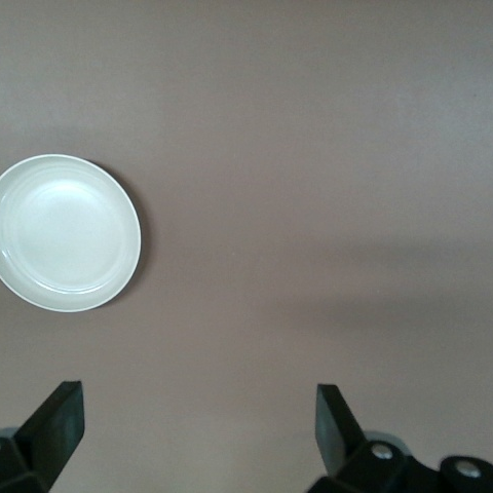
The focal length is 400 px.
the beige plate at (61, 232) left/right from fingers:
left by 20 centimeters
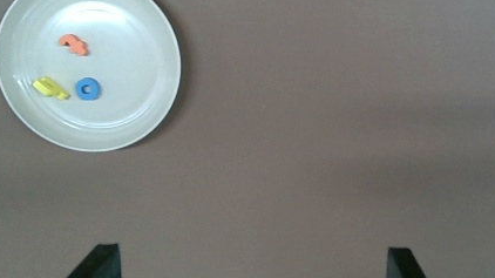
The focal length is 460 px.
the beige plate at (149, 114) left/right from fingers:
left by 14 centimeters
